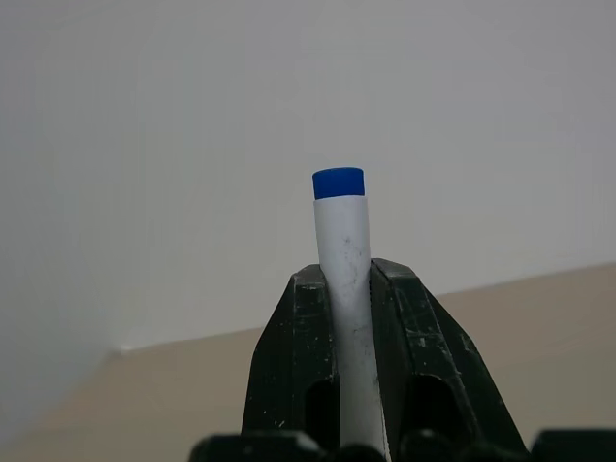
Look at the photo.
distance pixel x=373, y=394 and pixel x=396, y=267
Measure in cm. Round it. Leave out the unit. 3
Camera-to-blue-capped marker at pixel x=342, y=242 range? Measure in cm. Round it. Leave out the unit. 9
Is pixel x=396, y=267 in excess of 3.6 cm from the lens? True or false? True.
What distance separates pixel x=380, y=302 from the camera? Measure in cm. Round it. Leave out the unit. 8
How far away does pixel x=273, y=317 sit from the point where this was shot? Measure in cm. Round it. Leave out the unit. 7
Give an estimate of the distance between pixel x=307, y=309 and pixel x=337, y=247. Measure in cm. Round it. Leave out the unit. 2
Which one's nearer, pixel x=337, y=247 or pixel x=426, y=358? pixel x=426, y=358
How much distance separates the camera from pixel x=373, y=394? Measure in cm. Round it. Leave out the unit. 9
